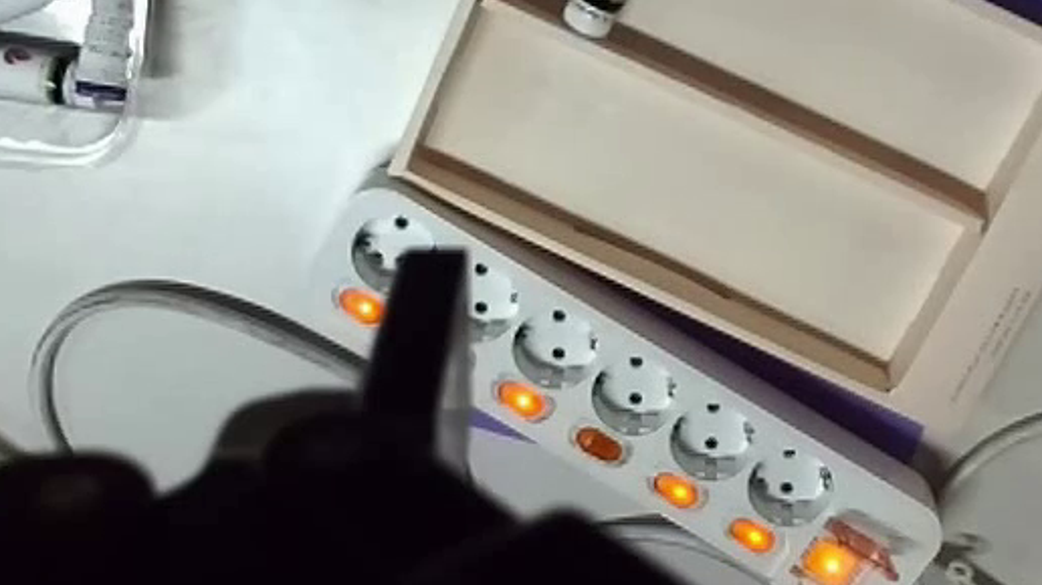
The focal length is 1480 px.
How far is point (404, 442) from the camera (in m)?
0.118
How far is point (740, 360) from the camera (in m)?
0.695
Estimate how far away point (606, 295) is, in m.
0.678
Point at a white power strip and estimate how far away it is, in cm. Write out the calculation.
Pixel: (631, 406)
Opposite edges: (331, 233), (922, 570)
Size in the image = √((922 - 331)² + (570 - 233)²) = 680 px
True size ≈ 31.0 cm
Distance = focal length · true size / size in the image = 1480 · 31.0 / 680 = 67.5 cm
